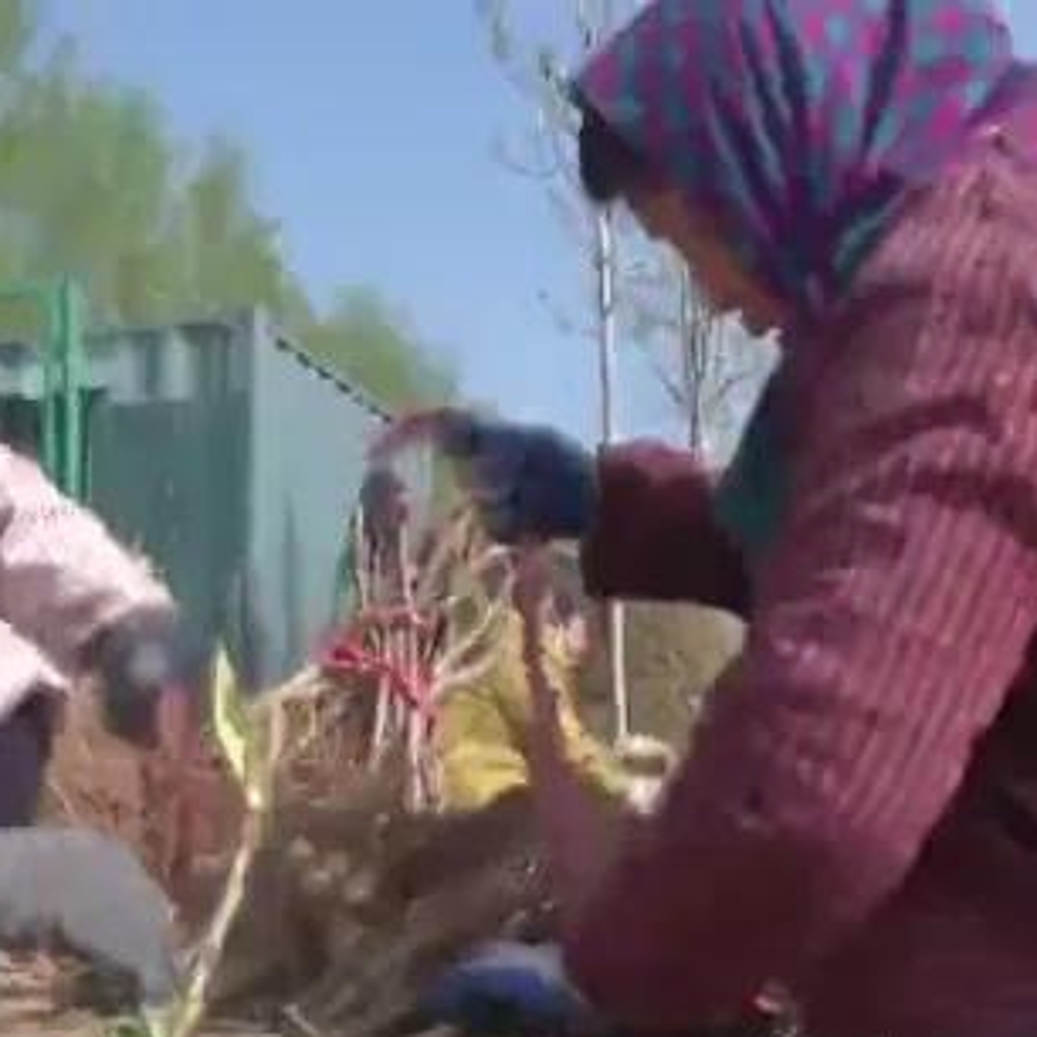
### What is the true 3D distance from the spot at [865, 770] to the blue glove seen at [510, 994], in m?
0.64 metres

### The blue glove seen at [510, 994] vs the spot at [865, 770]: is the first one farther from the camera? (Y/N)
Y

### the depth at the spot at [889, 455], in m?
3.44 metres

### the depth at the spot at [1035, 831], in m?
3.63 metres

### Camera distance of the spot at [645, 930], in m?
3.54 metres

